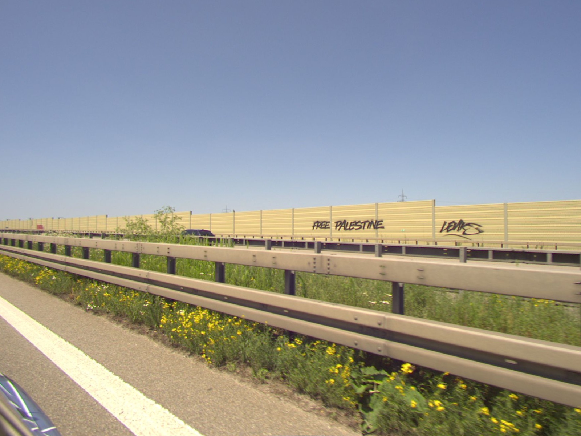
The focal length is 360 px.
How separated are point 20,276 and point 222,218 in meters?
36.2

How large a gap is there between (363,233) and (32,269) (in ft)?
84.1

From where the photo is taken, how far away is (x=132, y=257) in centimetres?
856

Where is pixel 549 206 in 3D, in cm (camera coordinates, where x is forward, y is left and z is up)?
(2215, -1636, 72)

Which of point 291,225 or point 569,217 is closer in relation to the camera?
point 569,217

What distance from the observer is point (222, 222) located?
152 ft

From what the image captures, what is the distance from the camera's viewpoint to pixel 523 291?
2.26 metres

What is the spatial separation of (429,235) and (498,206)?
526 cm

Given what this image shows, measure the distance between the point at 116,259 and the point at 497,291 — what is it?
345 inches

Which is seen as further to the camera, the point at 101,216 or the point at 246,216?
the point at 101,216

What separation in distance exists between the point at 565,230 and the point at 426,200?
9112 millimetres

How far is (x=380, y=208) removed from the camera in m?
30.6

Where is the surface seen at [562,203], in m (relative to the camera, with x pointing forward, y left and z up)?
(21.73, -16.88, 0.89)

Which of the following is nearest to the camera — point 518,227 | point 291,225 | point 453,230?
point 518,227

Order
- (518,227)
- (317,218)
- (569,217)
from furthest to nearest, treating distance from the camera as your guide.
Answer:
(317,218) > (518,227) > (569,217)

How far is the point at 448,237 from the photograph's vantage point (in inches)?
1046

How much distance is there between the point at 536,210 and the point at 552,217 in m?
0.97

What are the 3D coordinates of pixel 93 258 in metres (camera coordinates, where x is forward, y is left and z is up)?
(9.32, 4.93, -0.99)

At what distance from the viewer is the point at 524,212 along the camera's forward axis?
23.1 meters

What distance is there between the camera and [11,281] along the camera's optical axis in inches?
383

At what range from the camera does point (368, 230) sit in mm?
31372

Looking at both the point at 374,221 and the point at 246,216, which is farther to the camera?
the point at 246,216

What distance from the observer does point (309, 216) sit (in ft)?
119
